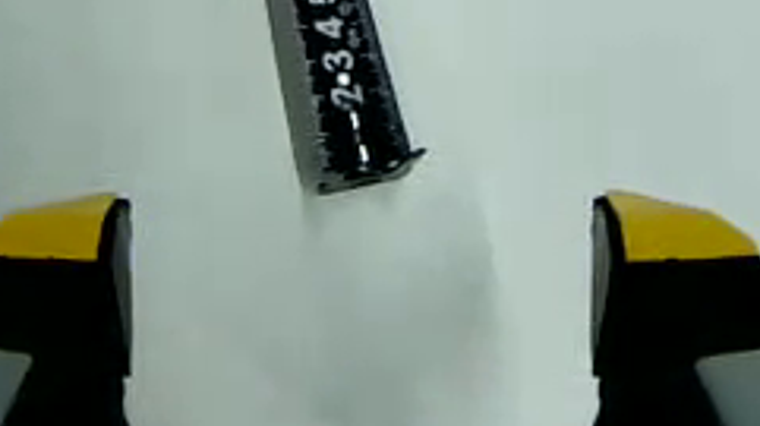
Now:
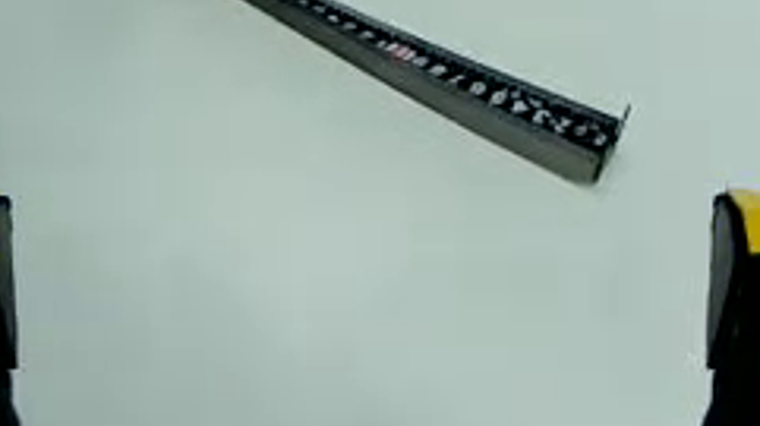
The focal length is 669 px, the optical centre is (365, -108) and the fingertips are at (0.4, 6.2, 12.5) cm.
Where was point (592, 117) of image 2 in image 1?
[387, 117]
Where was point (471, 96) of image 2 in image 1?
out of view
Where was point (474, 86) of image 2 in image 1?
out of view
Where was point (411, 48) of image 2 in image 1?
out of view
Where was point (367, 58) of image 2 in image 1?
out of view
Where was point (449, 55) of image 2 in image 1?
out of view
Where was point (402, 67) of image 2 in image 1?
out of view
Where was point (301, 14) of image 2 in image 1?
out of view
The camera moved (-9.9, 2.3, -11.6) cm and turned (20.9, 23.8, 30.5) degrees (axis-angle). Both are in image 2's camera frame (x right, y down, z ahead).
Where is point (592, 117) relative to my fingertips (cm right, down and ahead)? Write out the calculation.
Same point in image 1: (387, 117)
Lens distortion: noticeable, but triangulation still works here
With the camera's turn undone = (387, 117) rotated by (-20.9, -23.8, -30.5) degrees = (305, 474)
Parallax in y = 474 − 117 = 357 px
Pixels from centre = 474 − (-108) = 582 px
Depth = (focal length × move down − pixels from centre × move ahead) / parallax = (669 × 2.3 − 582 × (-11.6)) / 357 = (1538.7 − (-6751.2)) / 357 = 8289.9 / 357 = 23.2 cm
Right of the camera ≈ 8.5 cm
Down from the camera ≈ 8.5 cm
Offset = (right, down, depth) − fingertips = (8.5, 8.5, 23.2) − (0.4, 6.2, 12.5) = (8.1, 2.3, 10.7) cm
Between the fingers? no
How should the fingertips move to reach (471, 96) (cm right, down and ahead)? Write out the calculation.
Same point in image 1: out of view, so can't triangulate
Estimated depth ≈ 25.7 cm
Right of the camera ≈ 4.2 cm
Down from the camera ≈ 8.2 cm
Offset = (right, down, depth) − fingertips = (4.2, 8.2, 25.7) − (0.4, 6.2, 12.5) = (3.8, 2.0, 13.2) cm
Between the fingers? no
